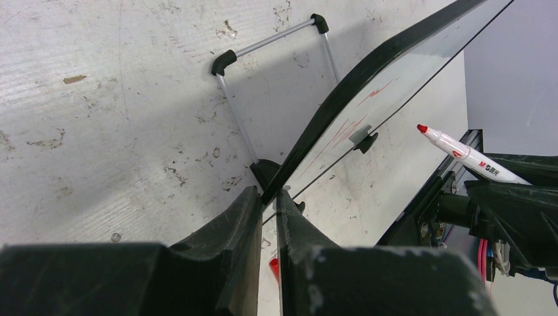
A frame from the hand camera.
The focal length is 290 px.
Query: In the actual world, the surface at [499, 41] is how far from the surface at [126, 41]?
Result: Somewhere around 77.5cm.
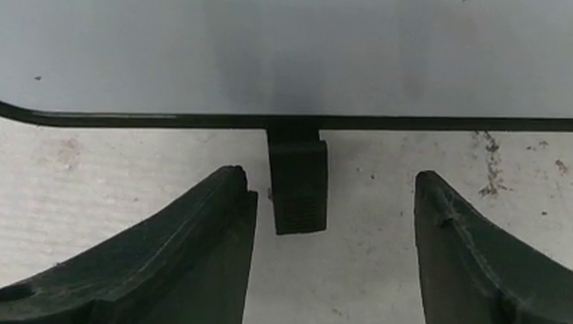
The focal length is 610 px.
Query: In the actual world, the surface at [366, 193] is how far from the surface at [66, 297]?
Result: Somewhere around 11.0cm.
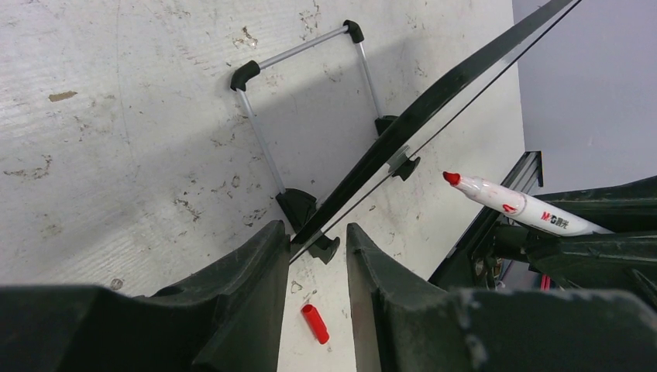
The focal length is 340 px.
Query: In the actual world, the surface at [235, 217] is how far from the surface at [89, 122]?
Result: Somewhere around 10.9cm.
